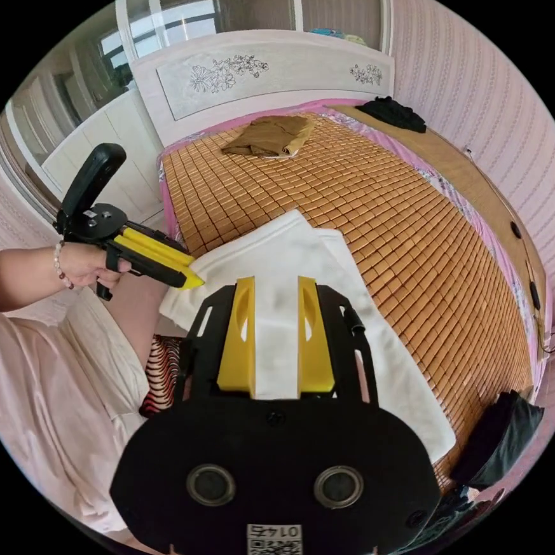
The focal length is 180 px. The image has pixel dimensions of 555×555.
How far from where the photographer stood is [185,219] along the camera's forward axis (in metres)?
0.434

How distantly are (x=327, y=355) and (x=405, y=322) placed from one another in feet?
1.138

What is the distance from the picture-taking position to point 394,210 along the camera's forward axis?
1.391 ft

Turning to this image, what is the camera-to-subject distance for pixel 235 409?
46 millimetres

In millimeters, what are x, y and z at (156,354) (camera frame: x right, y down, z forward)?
(-261, 164, 312)

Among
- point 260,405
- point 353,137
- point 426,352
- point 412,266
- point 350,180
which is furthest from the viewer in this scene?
point 353,137

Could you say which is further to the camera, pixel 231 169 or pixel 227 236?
pixel 231 169

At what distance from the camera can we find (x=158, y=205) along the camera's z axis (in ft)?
3.863

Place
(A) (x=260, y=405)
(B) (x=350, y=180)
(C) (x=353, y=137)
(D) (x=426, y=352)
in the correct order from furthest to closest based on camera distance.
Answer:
(C) (x=353, y=137) → (B) (x=350, y=180) → (D) (x=426, y=352) → (A) (x=260, y=405)

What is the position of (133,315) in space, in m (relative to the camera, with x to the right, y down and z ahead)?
(-0.289, 0.076, 0.287)

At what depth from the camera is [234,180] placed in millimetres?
487

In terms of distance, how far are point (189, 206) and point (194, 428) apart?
0.535 m

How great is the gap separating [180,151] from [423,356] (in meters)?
1.113

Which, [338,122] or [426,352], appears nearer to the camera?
[426,352]

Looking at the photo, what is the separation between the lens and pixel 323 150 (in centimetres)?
54.8

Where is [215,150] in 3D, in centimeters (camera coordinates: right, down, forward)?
(-24.9, -51.3, 59.3)

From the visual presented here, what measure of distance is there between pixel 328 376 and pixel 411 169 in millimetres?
829

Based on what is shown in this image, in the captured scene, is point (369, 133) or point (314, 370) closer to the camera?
point (314, 370)

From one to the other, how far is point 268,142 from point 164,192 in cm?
40.2

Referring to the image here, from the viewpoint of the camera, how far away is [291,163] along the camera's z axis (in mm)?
520

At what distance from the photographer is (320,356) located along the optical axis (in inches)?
2.70

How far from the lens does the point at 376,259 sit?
36.5cm

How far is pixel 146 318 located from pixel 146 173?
1.148 m
